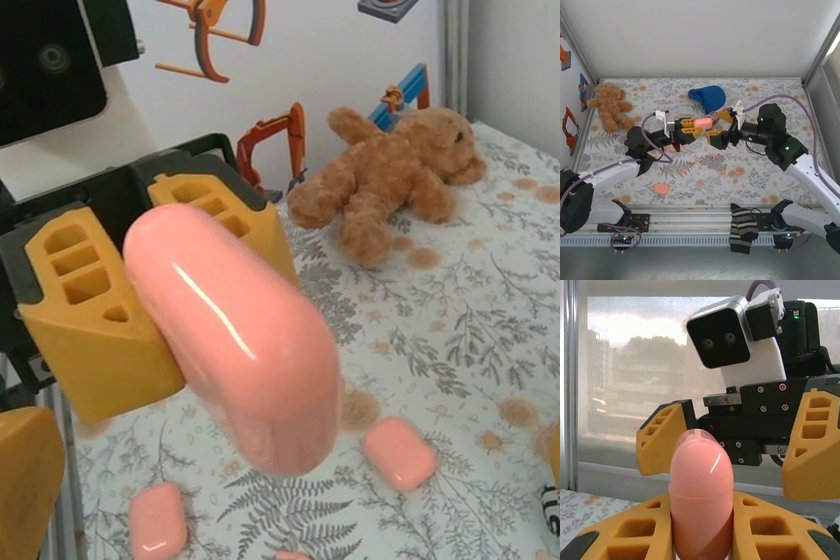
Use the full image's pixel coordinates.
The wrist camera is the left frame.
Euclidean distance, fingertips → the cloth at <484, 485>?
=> about 375 mm
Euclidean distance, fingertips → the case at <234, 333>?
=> about 24 mm
